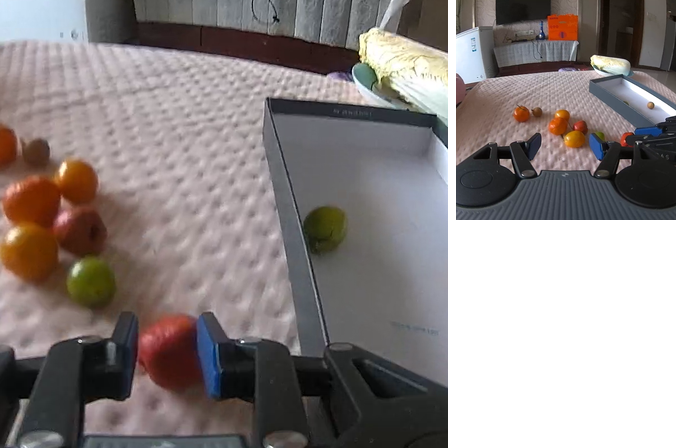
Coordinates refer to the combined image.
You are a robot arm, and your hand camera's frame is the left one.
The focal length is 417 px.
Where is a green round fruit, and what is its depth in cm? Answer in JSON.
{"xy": [325, 228], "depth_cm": 23.6}
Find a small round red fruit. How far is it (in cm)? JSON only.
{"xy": [171, 351], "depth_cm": 17.0}
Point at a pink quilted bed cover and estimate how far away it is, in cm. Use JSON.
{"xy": [158, 99], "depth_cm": 43.2}
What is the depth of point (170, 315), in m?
0.22
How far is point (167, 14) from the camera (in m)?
1.76
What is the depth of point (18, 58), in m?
0.57
